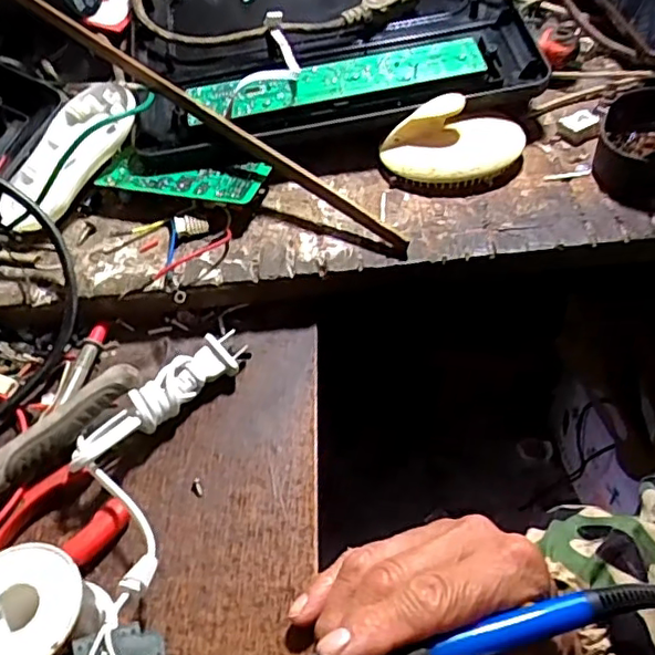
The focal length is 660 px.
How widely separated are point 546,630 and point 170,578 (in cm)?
17.3

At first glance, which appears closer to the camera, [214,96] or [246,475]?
[246,475]

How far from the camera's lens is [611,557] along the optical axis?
1.072 feet

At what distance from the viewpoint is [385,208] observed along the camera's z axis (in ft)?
1.401

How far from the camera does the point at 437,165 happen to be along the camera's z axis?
425 millimetres

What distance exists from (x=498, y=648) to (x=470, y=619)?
0.048 feet

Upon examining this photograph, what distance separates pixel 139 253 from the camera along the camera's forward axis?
419 mm

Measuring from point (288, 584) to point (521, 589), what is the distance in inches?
4.30

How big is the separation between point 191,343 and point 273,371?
5.8cm

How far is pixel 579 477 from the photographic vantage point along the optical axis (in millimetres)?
1074

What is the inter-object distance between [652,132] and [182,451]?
0.351 meters

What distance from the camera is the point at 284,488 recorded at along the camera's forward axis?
1.131 ft

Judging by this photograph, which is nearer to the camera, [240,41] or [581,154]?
[581,154]

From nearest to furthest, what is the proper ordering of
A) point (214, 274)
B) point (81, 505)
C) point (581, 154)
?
1. point (81, 505)
2. point (214, 274)
3. point (581, 154)

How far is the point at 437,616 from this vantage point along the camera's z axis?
0.826 feet

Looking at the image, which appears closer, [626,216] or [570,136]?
[626,216]

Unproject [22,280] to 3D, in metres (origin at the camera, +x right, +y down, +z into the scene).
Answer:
(-0.191, -0.029, 0.412)

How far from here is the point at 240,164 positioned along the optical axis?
0.442 metres

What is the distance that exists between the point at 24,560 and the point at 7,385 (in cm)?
14.5

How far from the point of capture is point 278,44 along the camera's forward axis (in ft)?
1.600

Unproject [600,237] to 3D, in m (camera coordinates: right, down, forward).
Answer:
(0.163, -0.054, 0.394)

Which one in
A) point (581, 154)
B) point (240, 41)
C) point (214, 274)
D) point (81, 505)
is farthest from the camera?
point (240, 41)

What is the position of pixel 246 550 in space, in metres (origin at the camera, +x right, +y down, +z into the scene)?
(-0.040, 0.110, 0.324)
